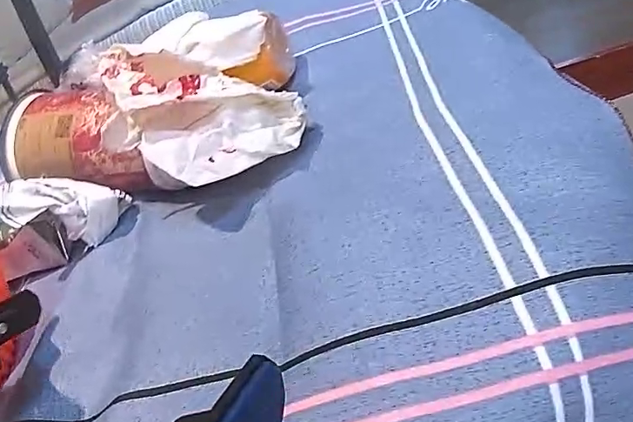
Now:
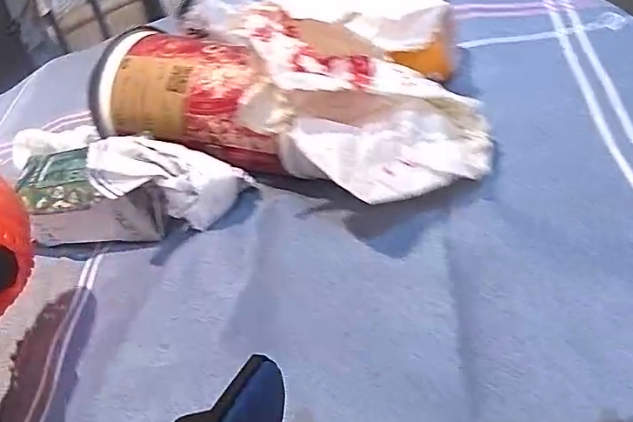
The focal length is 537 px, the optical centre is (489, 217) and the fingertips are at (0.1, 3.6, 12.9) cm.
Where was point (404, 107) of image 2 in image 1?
[225, 107]
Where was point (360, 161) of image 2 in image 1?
[191, 156]
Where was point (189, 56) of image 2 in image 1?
[69, 105]
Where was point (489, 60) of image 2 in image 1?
[322, 61]
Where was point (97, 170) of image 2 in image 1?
[5, 207]
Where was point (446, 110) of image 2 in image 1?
[265, 104]
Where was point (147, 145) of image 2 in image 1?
[43, 183]
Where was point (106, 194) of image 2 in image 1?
[13, 226]
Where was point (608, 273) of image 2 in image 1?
[397, 206]
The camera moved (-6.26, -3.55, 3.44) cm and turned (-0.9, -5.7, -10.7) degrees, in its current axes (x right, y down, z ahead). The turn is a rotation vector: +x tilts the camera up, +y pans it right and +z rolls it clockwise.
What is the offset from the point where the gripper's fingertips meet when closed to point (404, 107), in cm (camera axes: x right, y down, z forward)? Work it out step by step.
In image 1: (225, 107)
Lens distortion: too large to triangulate
Estimated depth: about 22.4 cm
Right of the camera = (x - centre x) * depth / focal length = (404 - 489) * 22.4 / 537 = -3.5 cm
Down from the camera = (y - centre y) * depth / focal length = (107 - 217) * 22.4 / 537 = -4.6 cm
Offset = (right, down, depth) - fingertips = (-3.5, -4.6, 22.4) - (0.1, 3.6, 12.9) = (-3.6, -8.2, 9.5) cm
Would the fingertips close on that exact spot? no
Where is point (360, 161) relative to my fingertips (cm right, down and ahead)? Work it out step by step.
In image 1: (191, 156)
Lens distortion: too large to triangulate
Estimated depth: about 21.1 cm
Right of the camera: about -5.2 cm
Down from the camera: about -2.3 cm
Offset = (right, down, depth) - fingertips = (-5.2, -2.3, 21.1) - (0.1, 3.6, 12.9) = (-5.3, -5.9, 8.2) cm
Would the fingertips close on that exact spot? no
